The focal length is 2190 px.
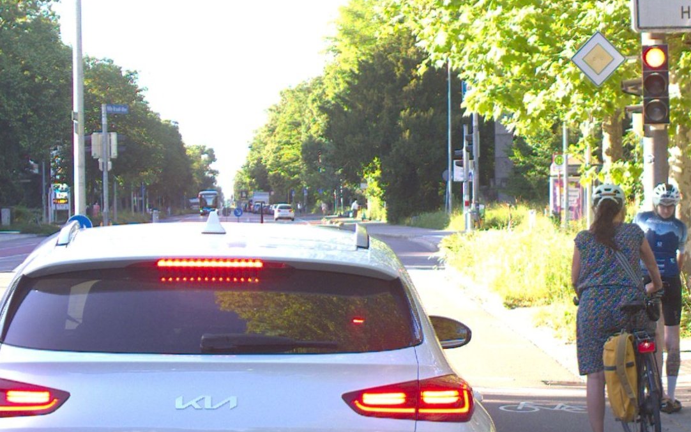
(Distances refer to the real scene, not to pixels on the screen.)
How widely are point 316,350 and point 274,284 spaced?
0.38 meters

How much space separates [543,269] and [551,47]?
31.9 feet

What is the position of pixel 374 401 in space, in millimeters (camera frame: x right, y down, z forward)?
(82, 523, 6225)

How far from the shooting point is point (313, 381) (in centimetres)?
612

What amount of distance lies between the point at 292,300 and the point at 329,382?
1.41ft

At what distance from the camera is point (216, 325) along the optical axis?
20.1 ft

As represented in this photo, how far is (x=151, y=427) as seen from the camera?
6081 mm

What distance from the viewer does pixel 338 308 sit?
21.5 feet

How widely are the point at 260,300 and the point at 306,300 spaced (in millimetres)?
157

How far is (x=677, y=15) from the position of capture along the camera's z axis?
22.2 meters

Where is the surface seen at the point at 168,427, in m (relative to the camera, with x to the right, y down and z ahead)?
(-0.50, 0.59, 6.10)

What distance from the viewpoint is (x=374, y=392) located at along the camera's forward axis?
623cm

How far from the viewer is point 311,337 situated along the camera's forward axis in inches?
244

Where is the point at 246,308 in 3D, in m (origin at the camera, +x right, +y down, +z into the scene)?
(-0.29, 0.27, 6.48)

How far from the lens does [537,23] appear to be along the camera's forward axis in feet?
77.4

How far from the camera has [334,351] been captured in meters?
6.28
